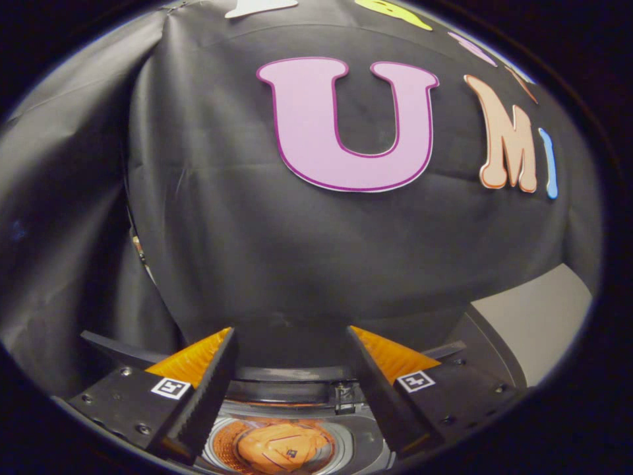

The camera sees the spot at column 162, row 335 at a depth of 284 mm.
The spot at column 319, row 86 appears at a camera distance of 265 mm.
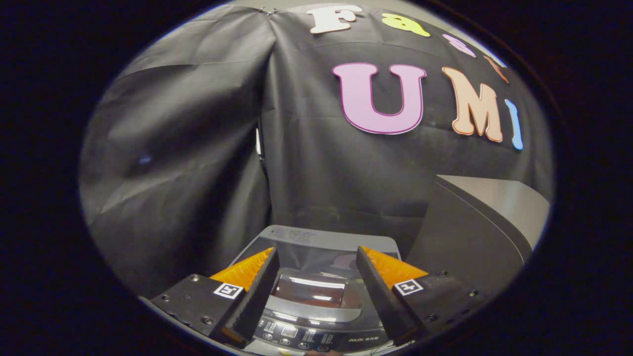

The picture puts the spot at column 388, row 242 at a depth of 357 mm.
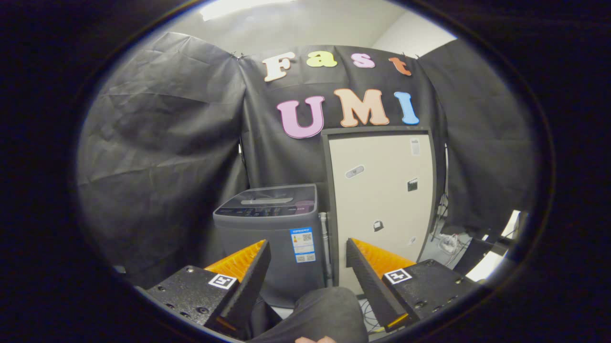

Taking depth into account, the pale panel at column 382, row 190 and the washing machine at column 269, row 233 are 345 mm apart.
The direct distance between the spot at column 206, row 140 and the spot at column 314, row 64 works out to 904 mm.
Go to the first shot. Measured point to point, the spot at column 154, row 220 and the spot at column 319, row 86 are 356 mm apart.
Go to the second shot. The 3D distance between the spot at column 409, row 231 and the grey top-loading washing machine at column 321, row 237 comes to 373 mm.
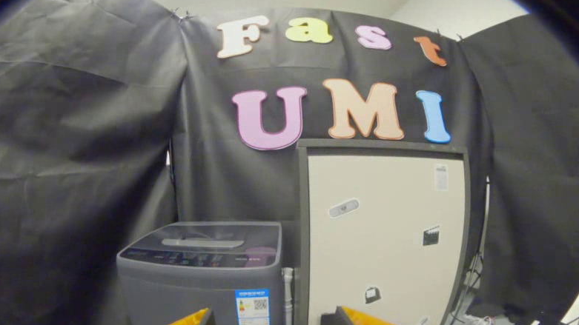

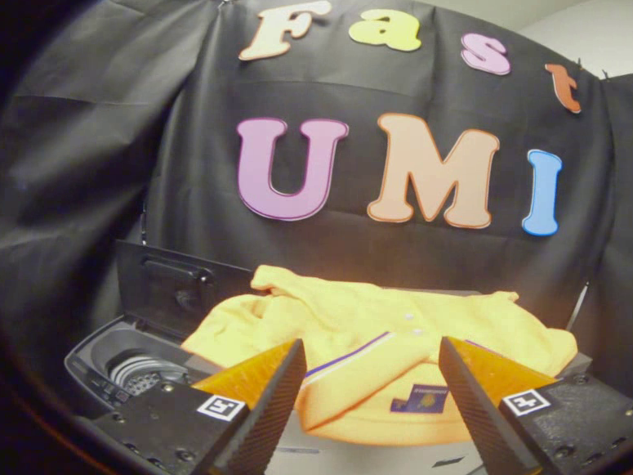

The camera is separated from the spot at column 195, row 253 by 723 mm.
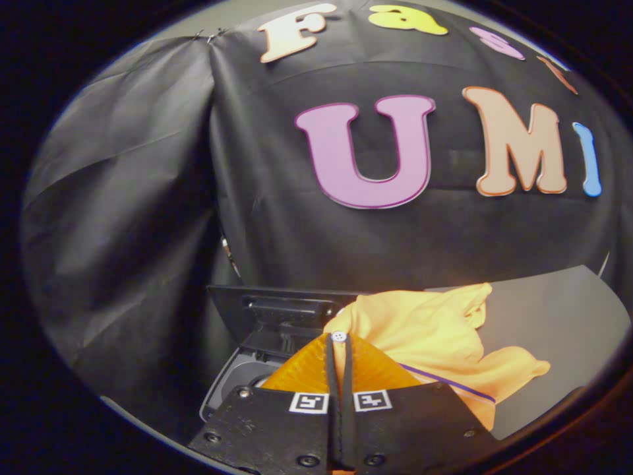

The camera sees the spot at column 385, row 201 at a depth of 463 mm.
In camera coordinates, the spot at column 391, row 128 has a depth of 378 mm.
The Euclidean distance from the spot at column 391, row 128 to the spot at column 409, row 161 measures 92 mm.
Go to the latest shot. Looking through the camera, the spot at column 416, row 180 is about 411 mm away.
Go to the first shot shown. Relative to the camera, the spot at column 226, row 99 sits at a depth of 271 mm.
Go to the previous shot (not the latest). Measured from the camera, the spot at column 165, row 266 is 460 mm away.
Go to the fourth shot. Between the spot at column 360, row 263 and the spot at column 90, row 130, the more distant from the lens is the spot at column 90, row 130.
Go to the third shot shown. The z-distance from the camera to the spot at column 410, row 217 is 416 mm.
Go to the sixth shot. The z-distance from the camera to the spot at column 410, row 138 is 370 mm.
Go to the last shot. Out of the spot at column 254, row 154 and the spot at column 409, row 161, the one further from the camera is the spot at column 254, row 154.
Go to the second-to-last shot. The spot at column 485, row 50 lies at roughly 495 mm from the camera.
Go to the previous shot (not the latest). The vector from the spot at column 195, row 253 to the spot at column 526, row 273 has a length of 953 mm.
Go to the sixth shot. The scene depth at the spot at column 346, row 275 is 573 mm.
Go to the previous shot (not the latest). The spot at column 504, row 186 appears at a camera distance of 542 mm.
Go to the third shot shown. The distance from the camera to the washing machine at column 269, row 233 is 407 mm.
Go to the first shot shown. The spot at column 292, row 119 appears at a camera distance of 299 mm.
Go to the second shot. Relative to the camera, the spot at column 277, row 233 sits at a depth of 406 mm.
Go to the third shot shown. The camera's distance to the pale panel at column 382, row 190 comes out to 401 mm.
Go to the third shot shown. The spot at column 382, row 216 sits 414 mm from the camera.
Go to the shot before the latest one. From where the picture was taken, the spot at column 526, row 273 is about 579 mm away.
